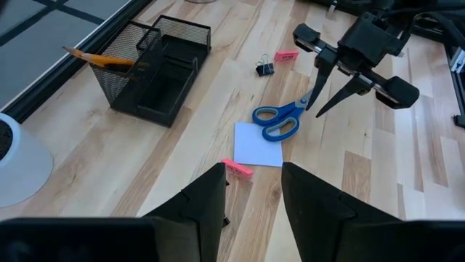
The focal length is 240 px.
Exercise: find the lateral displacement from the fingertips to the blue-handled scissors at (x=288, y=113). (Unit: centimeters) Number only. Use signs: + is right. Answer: 8
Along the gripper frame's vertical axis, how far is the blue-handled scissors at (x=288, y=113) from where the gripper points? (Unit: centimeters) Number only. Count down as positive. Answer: 5
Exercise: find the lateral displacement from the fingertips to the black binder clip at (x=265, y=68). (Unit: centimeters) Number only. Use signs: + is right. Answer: 5
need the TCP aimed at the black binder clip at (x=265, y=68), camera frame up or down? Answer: up
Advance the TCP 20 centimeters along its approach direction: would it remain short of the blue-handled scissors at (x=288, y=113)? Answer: yes
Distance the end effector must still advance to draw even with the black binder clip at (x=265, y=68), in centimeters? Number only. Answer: 38
